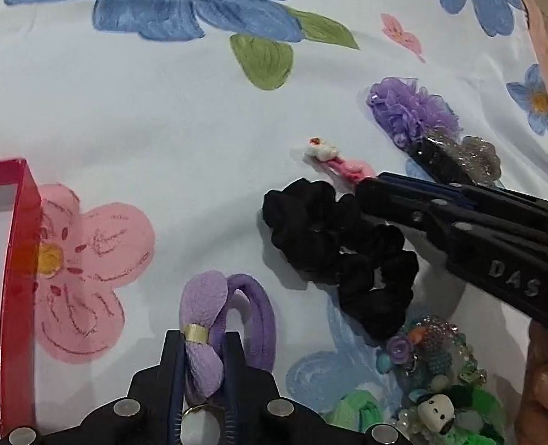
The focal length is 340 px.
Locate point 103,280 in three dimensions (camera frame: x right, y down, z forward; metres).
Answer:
(-0.067, 0.022, 0.123)

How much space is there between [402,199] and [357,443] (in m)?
0.12

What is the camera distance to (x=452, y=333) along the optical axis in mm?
177

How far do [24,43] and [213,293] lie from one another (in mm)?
207

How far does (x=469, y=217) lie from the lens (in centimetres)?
12.3

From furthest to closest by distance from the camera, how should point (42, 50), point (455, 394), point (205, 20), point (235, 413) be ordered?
point (205, 20) > point (42, 50) > point (455, 394) > point (235, 413)

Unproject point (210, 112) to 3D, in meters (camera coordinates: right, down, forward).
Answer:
(-0.034, -0.062, 0.185)

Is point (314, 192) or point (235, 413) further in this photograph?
point (314, 192)

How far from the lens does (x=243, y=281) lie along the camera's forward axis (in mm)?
134

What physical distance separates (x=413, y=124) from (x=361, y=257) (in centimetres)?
14.9

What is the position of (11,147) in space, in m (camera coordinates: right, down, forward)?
(-0.127, -0.042, 0.131)

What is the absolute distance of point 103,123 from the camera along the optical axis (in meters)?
0.16

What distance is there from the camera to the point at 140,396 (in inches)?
3.08

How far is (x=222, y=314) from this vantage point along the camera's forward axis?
0.12 meters

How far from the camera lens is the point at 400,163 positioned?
23.8 centimetres

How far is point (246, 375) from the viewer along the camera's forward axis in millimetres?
93

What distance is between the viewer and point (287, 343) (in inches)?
5.46

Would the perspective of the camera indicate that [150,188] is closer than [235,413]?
No

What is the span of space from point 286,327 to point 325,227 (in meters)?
0.05

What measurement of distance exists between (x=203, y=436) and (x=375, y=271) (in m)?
0.11

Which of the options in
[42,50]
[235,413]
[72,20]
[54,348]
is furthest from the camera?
[72,20]

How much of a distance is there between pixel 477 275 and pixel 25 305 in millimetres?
162

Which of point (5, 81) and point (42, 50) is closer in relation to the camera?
point (5, 81)
